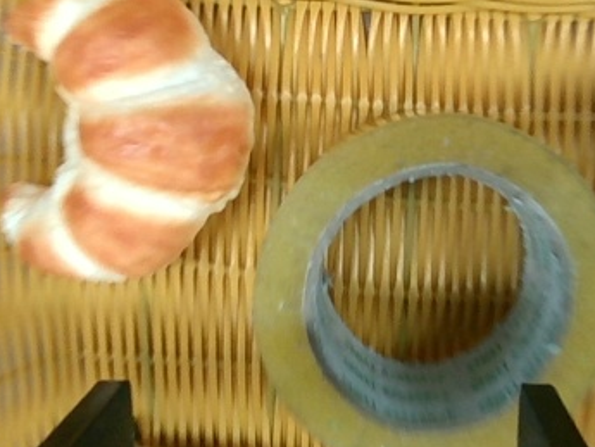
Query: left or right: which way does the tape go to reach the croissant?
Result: Left.
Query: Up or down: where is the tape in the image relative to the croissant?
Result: Down.
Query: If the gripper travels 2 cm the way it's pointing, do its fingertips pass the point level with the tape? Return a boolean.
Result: False
